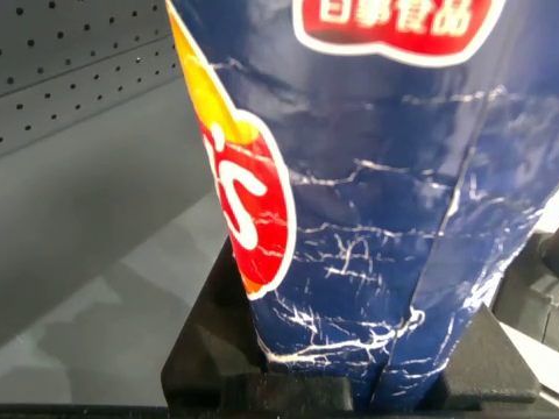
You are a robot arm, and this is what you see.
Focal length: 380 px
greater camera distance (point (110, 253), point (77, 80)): point (77, 80)
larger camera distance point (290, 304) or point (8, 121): point (8, 121)
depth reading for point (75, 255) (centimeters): 30.7
